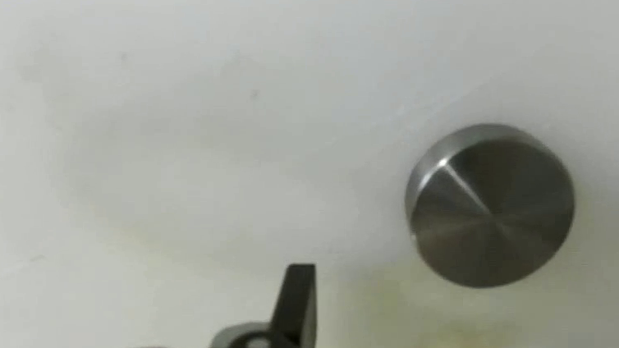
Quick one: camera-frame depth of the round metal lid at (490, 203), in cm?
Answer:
Its depth is about 16.1 cm.
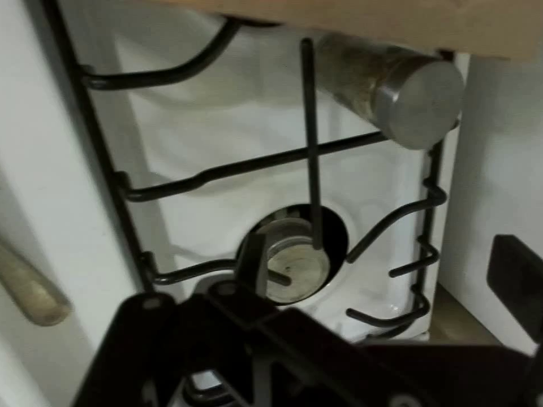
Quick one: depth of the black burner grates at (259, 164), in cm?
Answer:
Its depth is about 23.9 cm.
